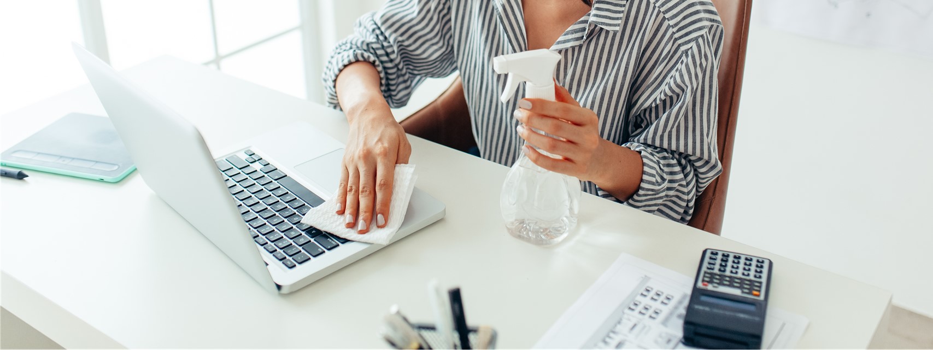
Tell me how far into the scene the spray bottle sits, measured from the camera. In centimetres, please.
101.0 cm
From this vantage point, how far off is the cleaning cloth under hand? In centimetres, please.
101.4 cm
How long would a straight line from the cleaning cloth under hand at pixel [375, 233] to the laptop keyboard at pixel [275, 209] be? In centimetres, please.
12.2 cm
